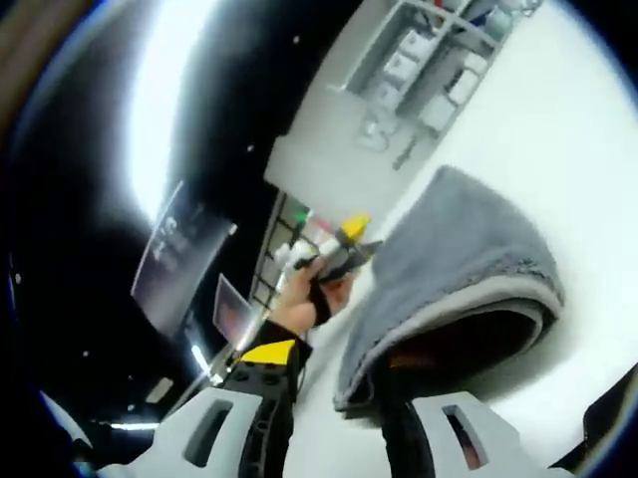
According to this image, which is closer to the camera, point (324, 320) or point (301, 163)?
point (324, 320)

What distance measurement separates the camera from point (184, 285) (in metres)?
0.65

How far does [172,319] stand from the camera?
65.1 cm

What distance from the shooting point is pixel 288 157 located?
9.790ft

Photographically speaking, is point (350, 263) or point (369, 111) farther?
point (369, 111)

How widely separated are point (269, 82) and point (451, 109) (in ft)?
7.48

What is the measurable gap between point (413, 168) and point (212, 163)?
2.65 m

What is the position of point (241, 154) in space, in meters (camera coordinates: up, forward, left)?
(1.376, 2.692, 1.337)

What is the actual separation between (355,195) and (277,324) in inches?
109.67

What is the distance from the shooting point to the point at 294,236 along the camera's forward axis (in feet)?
14.33

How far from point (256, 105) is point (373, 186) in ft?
6.54

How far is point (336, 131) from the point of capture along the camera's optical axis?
259.0 cm

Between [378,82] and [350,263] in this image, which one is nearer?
[350,263]

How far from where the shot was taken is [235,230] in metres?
0.67

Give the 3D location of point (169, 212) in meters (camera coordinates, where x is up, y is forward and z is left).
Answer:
(0.144, 0.659, 0.656)

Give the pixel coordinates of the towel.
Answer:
(459, 249)

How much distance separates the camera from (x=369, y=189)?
9.215 feet

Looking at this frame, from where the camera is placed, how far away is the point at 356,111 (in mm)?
2358
